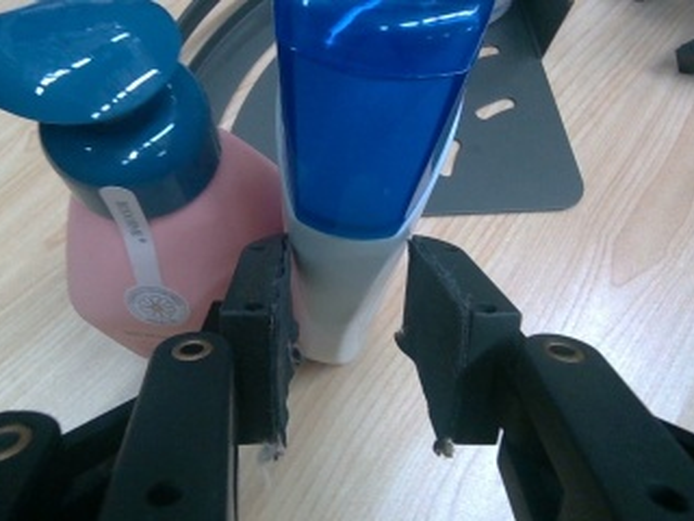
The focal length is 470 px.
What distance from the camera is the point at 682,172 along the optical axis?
0.266 m

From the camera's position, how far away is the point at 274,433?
0.079 meters

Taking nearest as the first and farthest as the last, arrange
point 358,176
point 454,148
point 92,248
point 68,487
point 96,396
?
point 68,487 → point 358,176 → point 92,248 → point 96,396 → point 454,148

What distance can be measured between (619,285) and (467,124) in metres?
0.112

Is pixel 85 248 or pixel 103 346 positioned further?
pixel 103 346

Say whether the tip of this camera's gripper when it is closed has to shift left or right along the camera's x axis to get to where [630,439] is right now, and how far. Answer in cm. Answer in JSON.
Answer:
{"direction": "right", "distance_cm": 3.3}

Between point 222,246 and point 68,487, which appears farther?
point 222,246

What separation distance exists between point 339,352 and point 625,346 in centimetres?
13.7

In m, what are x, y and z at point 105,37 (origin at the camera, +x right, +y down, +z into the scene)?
(-0.044, -0.040, 0.081)

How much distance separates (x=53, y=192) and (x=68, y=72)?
0.596 ft

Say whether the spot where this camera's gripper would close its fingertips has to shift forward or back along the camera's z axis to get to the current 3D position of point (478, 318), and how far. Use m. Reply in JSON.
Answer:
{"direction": "back", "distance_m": 0.036}

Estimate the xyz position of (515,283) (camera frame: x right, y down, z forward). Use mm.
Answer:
(79, 11, 231)

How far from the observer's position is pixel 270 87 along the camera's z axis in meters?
0.268

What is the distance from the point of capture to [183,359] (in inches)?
2.70

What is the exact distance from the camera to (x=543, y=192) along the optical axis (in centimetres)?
25.2

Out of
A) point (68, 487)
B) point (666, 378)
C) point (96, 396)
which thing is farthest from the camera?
point (666, 378)

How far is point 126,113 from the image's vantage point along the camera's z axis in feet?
0.276

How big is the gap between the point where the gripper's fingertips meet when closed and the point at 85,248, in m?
0.068

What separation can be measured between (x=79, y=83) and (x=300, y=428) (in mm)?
156

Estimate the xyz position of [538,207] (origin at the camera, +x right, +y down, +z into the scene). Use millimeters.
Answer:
(97, -27, 248)

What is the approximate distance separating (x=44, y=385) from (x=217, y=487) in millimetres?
186

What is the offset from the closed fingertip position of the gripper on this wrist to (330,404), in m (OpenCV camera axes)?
(-0.007, 0.053, 0.085)

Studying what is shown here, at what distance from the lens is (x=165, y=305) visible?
12.4 cm

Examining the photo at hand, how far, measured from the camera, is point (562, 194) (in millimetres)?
252

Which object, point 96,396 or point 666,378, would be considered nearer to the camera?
point 96,396

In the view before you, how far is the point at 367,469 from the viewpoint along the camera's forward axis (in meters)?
0.190

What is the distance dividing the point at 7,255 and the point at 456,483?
0.227 metres
